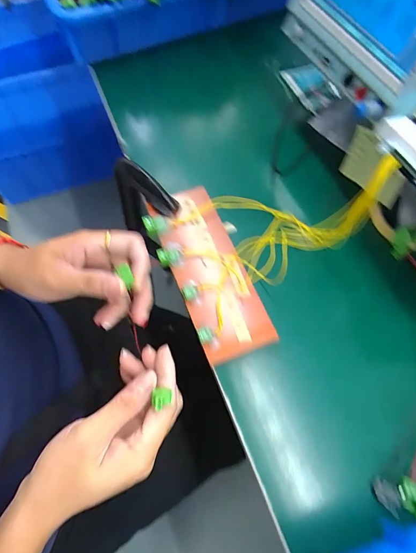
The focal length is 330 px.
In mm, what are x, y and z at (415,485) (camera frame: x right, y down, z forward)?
(170, 171, 268)

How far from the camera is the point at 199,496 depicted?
80.3 centimetres

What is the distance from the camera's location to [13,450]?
288 millimetres

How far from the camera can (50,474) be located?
231 mm

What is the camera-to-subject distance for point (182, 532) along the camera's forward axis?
2.583 ft

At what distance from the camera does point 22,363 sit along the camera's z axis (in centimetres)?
32.3

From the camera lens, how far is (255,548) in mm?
748

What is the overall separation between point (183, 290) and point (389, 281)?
236 mm

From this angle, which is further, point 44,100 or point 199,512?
point 44,100

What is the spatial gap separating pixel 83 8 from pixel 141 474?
55.1 cm

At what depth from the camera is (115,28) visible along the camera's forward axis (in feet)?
1.556

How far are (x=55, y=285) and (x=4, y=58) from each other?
112.0 centimetres

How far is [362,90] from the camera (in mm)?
329

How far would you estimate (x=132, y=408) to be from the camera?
254mm

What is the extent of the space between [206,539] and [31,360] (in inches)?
28.12

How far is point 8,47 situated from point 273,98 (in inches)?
35.92

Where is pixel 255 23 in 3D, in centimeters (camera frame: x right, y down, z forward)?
(7.5, -40.3, 52.1)

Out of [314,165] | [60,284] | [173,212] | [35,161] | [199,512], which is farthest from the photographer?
[35,161]

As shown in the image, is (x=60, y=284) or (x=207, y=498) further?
(x=207, y=498)

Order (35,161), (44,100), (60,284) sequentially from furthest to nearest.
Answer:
1. (35,161)
2. (44,100)
3. (60,284)

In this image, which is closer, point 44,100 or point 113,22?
point 113,22

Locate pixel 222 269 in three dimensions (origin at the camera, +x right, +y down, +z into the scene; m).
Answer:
(0.015, -0.008, 0.352)

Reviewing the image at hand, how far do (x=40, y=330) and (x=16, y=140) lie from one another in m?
0.934
